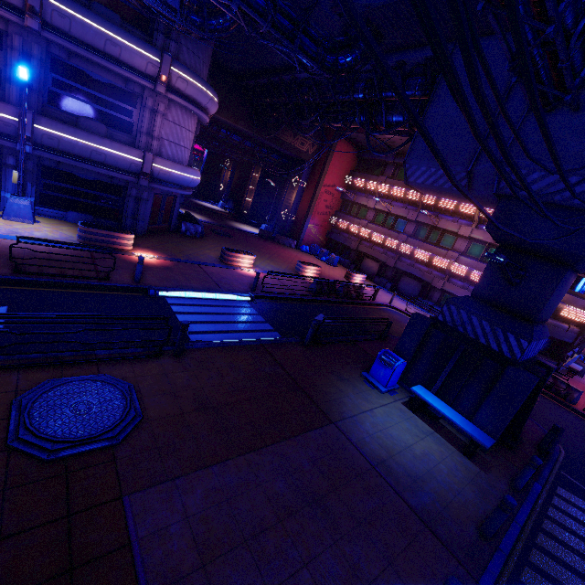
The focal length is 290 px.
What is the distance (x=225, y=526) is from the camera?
4.66m

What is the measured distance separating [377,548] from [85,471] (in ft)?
16.8

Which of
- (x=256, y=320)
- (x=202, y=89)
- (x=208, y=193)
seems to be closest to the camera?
(x=256, y=320)

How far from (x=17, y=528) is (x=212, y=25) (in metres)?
17.5

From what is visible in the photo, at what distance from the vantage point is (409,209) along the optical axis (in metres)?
28.0

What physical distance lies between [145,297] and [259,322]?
453 cm

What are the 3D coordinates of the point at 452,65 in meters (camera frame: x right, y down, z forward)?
(0.70, -0.99, 1.27)

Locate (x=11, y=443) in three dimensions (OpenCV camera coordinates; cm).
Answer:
(-450, 242, 468)

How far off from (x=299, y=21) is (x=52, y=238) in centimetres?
1312

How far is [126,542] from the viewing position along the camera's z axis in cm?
406

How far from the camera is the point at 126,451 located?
525 cm

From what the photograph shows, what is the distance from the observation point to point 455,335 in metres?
10.2

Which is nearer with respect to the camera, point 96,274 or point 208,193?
point 96,274

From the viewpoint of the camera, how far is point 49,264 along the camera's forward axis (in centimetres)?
1062

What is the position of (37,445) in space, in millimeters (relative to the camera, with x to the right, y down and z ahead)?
(-4156, 2490, 4758)

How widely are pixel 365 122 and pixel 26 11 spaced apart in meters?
15.4

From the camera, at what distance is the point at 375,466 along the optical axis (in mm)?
6918

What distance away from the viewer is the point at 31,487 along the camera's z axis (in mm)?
4277

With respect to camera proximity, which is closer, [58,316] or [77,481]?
[77,481]

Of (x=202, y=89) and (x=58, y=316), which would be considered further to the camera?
(x=202, y=89)

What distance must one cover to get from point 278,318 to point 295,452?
7.56 m

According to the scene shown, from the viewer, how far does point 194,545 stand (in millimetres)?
4297

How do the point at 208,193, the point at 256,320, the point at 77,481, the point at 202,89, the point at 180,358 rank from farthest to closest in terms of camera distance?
1. the point at 208,193
2. the point at 202,89
3. the point at 256,320
4. the point at 180,358
5. the point at 77,481
